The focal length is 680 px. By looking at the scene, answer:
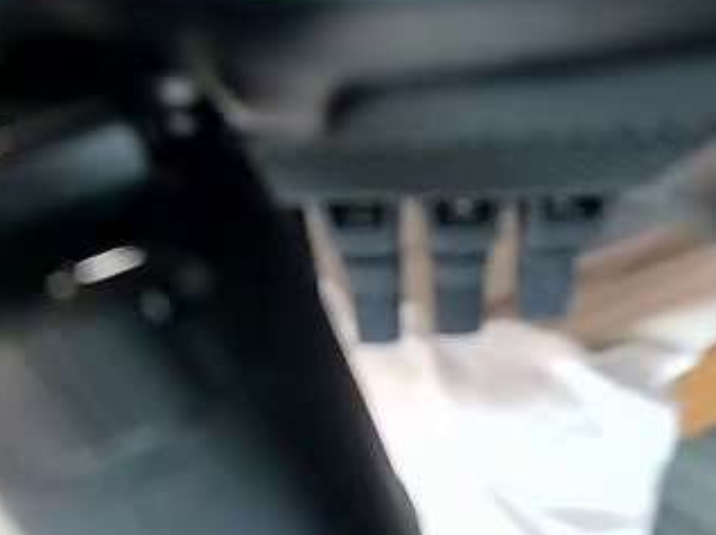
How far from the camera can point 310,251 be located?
6.3 cm

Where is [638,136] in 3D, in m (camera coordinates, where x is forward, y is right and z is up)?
(0.064, 0.027, 0.012)

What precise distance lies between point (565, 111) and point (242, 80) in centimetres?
2.7

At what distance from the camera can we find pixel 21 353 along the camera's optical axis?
1.98 inches

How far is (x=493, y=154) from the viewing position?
0.071 m

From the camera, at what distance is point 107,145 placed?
5.3 centimetres

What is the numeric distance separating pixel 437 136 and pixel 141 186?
0.026m

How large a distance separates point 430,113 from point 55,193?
3.0 cm

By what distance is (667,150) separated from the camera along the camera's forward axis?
6.7cm

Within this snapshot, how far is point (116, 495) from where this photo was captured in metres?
0.054

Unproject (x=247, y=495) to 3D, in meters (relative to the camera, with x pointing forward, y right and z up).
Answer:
(0.055, -0.009, -0.018)

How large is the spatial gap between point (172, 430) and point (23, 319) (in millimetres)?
12

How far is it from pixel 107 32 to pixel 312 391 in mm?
31

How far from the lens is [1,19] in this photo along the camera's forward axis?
0.056 metres

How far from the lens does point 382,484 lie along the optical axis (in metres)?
0.065

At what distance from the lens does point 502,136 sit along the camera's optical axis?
0.212ft

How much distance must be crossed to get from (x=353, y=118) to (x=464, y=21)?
0.013 metres

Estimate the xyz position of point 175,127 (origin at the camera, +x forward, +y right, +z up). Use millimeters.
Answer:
(56, -13, 10)
